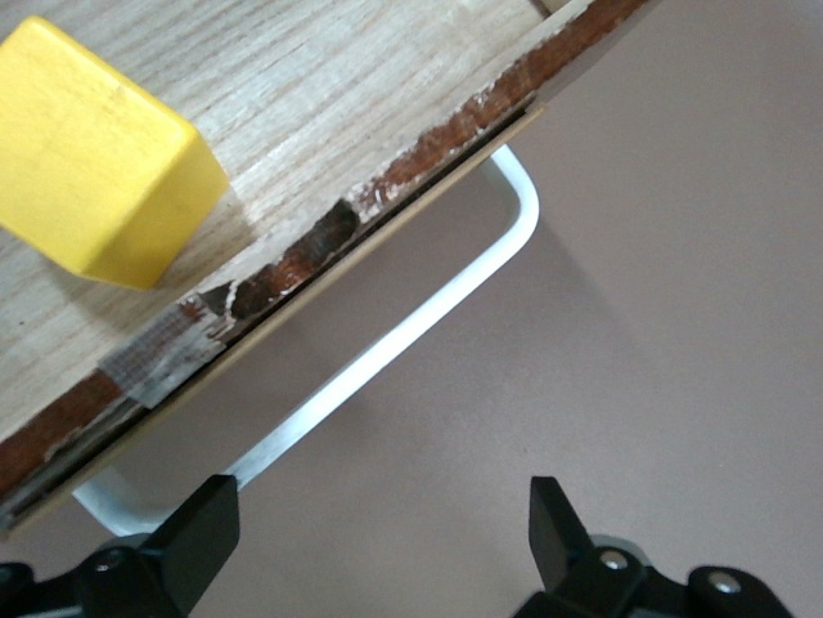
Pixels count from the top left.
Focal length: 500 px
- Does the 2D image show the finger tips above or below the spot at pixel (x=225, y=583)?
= above
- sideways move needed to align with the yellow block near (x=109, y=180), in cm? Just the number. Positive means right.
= -7
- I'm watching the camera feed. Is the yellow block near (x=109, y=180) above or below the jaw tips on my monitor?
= above
